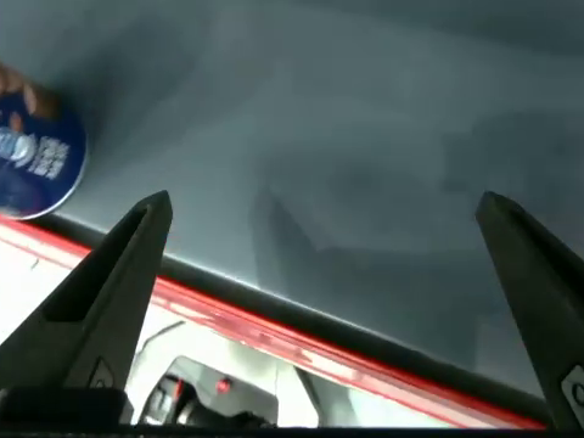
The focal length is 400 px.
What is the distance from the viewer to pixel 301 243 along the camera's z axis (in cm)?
16.7

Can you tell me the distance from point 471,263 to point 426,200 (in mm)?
30

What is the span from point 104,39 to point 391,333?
0.202 m

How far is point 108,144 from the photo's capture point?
0.636 feet

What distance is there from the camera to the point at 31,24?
223 millimetres

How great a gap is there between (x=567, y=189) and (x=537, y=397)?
0.261ft

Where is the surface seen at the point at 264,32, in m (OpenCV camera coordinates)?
(-0.013, -0.090, 0.191)

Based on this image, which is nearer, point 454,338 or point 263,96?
point 454,338

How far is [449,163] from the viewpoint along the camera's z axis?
0.165m

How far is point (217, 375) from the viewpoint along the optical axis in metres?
0.914

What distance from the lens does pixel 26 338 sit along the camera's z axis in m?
0.074

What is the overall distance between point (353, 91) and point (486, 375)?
0.415ft

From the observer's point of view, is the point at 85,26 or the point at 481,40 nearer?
the point at 481,40

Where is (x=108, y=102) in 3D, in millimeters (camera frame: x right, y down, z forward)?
(-92, -58, 199)

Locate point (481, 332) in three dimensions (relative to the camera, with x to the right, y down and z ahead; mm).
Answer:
(71, 43, 149)

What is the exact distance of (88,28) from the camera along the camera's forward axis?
0.698 feet

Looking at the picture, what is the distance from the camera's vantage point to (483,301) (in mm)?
151

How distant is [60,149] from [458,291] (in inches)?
7.21

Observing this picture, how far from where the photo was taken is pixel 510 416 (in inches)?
5.60

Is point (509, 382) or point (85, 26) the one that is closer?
point (509, 382)
